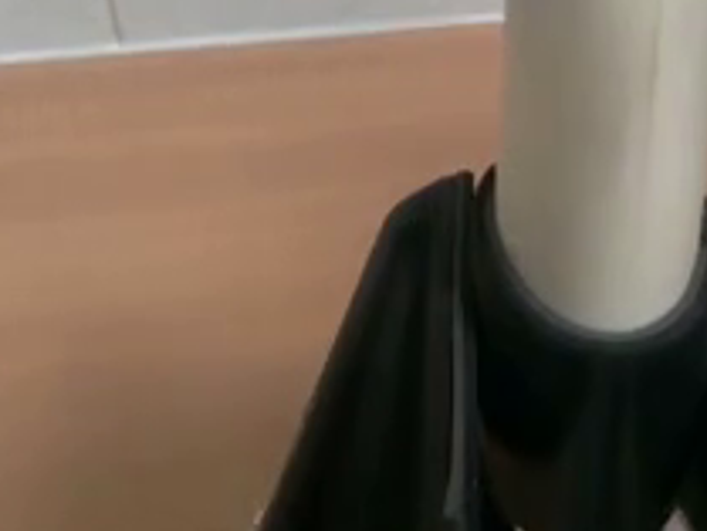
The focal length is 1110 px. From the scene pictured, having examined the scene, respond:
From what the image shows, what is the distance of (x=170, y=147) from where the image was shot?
564mm

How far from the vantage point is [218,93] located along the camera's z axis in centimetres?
59.6

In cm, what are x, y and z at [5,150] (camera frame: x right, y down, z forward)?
(-16.7, -5.6, 56.4)

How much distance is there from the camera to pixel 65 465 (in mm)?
428

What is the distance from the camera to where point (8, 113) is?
58.6 centimetres

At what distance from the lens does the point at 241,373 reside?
458mm

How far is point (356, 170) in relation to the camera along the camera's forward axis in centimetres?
54.8

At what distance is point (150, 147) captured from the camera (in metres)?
0.564

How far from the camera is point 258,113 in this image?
0.584 meters

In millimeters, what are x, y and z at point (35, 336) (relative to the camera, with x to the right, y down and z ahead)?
(-129, 29, 475)

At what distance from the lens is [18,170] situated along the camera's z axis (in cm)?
55.3
